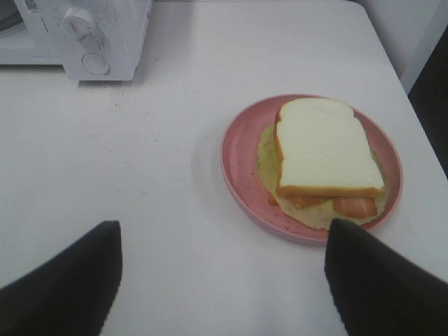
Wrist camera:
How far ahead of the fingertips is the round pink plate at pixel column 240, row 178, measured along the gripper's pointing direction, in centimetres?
27.9

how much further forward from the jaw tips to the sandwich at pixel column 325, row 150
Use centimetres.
25.7

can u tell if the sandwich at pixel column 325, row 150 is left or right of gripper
right

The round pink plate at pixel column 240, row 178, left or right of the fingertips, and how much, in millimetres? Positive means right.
+26

